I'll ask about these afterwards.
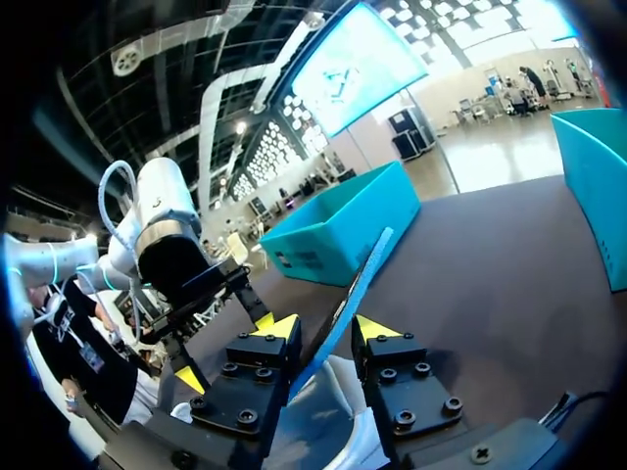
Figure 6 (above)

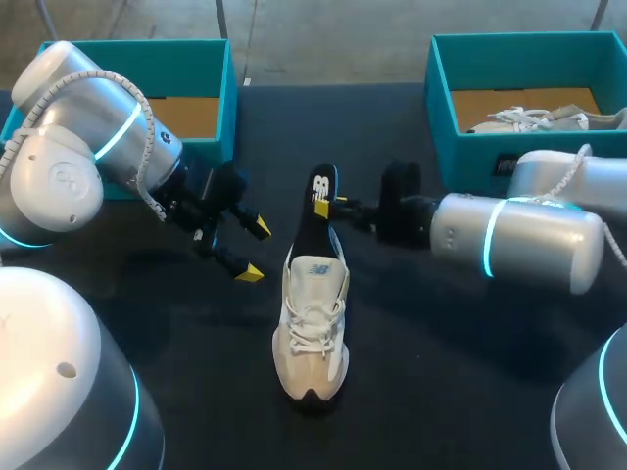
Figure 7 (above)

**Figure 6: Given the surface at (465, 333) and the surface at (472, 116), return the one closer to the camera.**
the surface at (465, 333)

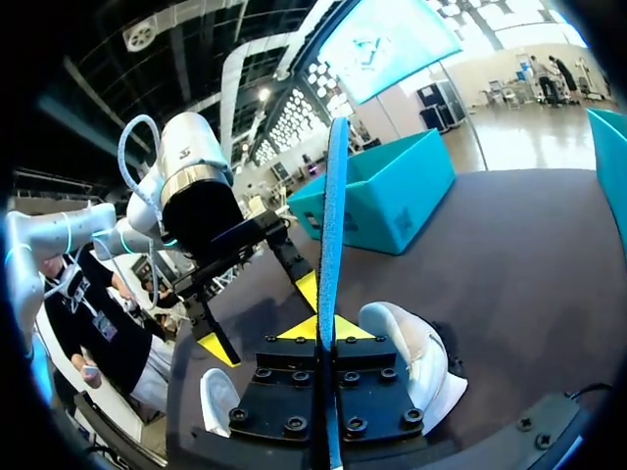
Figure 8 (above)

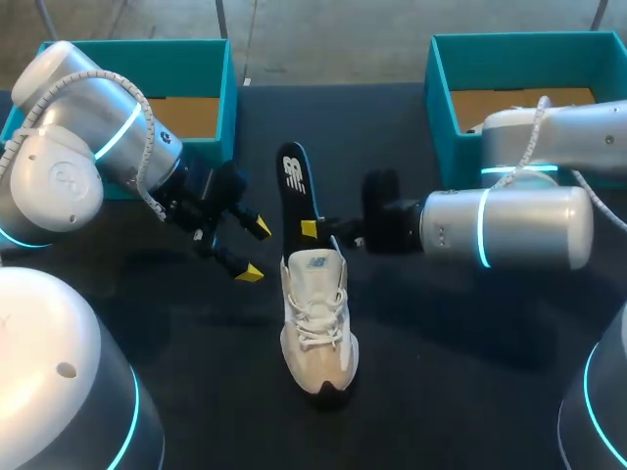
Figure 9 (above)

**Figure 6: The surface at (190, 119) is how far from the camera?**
4.00 m

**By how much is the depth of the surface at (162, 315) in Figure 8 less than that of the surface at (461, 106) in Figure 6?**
1.07 m

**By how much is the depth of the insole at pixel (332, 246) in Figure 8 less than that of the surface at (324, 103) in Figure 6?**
1.28 m

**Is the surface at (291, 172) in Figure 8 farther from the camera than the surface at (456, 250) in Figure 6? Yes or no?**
yes

